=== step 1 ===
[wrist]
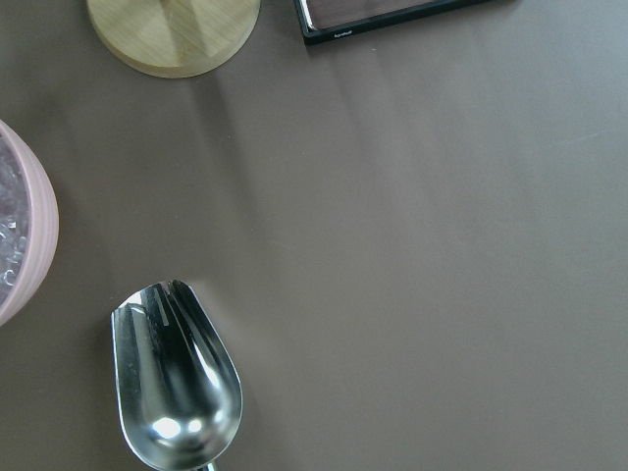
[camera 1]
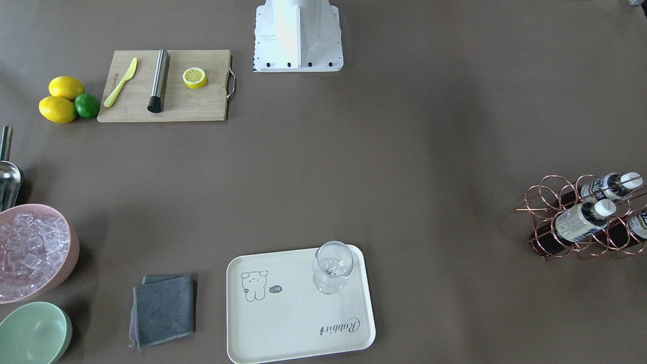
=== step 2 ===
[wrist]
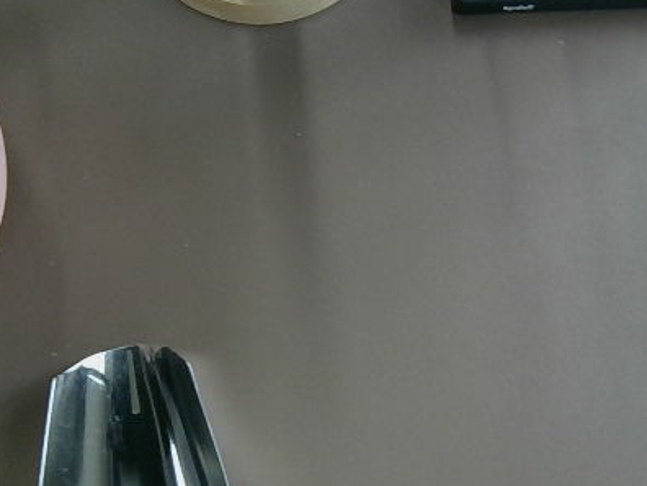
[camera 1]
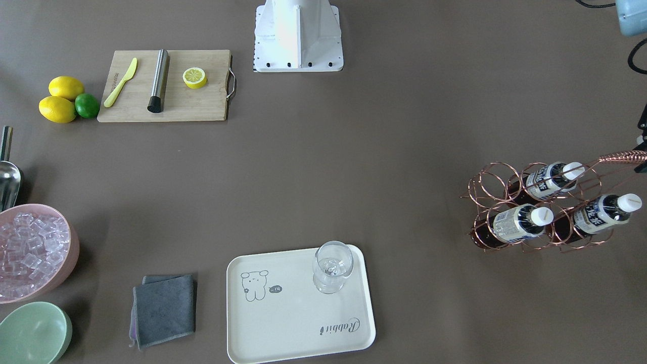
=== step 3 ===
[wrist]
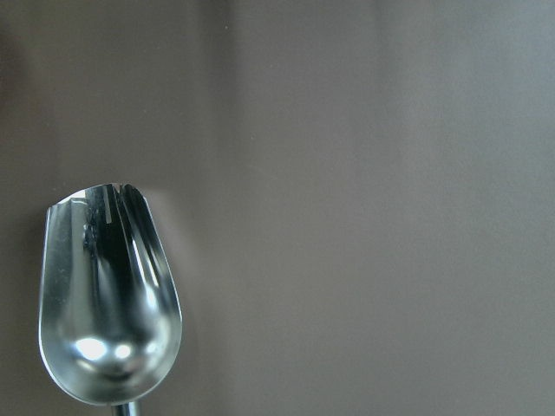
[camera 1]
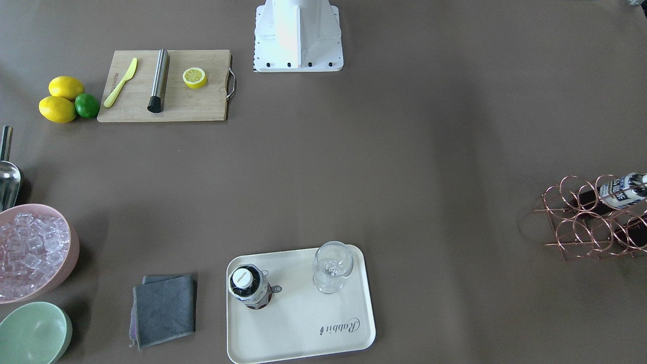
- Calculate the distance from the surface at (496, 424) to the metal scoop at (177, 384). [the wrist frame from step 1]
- 27.0 cm
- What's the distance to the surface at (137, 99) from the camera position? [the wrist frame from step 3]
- 28.8 cm
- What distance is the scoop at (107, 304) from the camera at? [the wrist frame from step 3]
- 27.7 cm
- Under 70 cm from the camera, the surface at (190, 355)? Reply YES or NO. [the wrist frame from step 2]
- YES
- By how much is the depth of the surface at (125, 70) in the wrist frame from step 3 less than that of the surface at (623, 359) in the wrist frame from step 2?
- 10.1 cm
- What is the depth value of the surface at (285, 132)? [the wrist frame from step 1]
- 39.5 cm
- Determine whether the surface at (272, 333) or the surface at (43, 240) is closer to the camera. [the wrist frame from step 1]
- the surface at (43, 240)
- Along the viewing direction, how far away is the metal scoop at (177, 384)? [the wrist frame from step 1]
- 36.3 cm
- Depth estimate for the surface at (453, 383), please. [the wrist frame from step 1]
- 38.9 cm
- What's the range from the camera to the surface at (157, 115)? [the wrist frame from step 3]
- 28.9 cm
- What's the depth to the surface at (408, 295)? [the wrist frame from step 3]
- 30.4 cm
